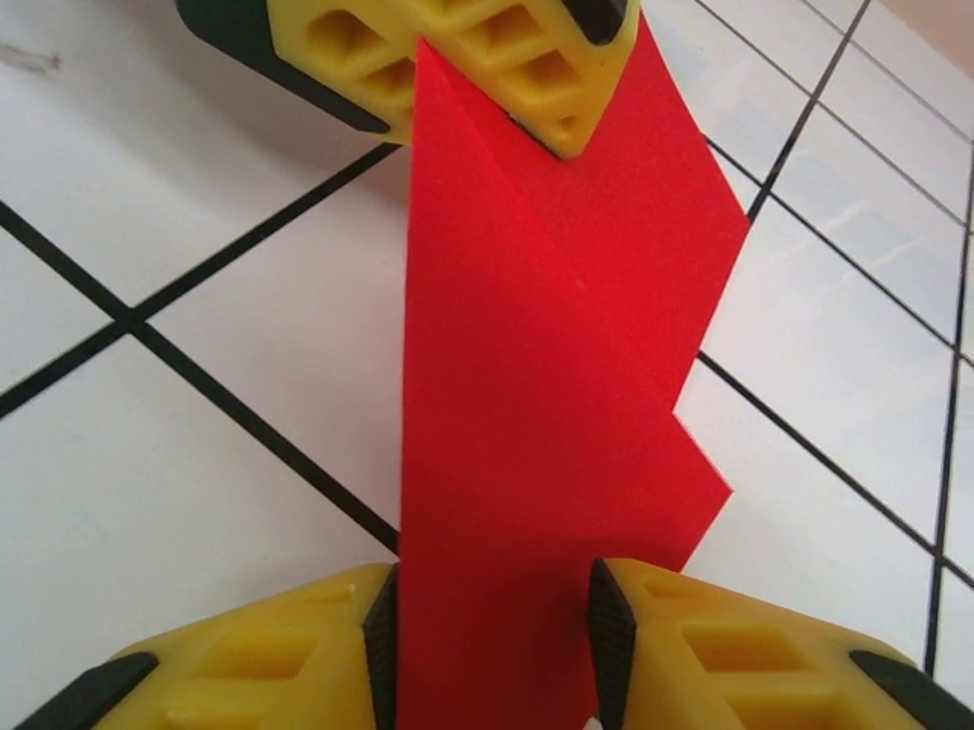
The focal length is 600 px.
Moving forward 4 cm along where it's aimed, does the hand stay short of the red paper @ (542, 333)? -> no
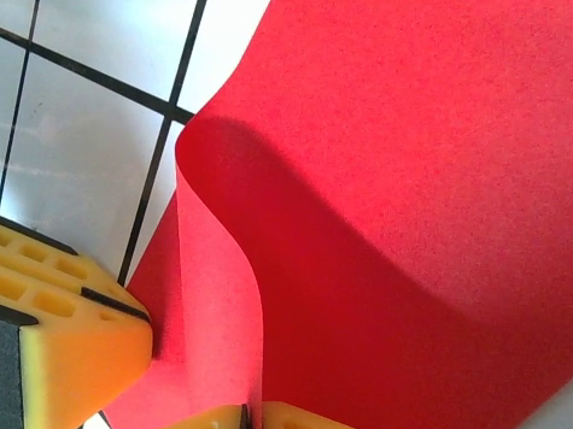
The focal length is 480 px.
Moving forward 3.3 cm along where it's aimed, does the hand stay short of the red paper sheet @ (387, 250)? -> no
